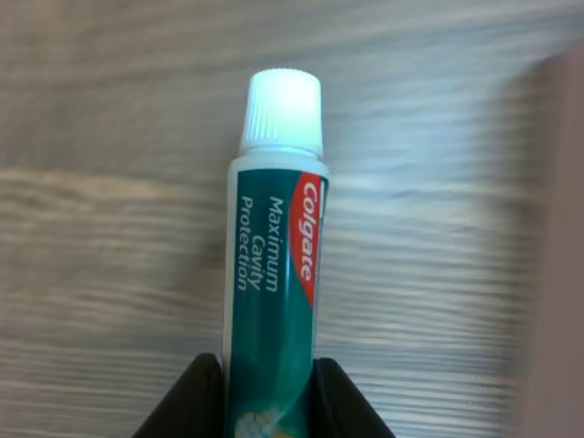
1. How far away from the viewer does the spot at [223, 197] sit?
8 inches.
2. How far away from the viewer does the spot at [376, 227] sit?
8 inches.
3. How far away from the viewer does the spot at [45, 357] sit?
8 inches.
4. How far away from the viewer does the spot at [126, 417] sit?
8 inches.
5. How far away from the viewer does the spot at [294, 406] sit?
3 inches.
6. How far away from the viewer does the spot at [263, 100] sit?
3 inches.
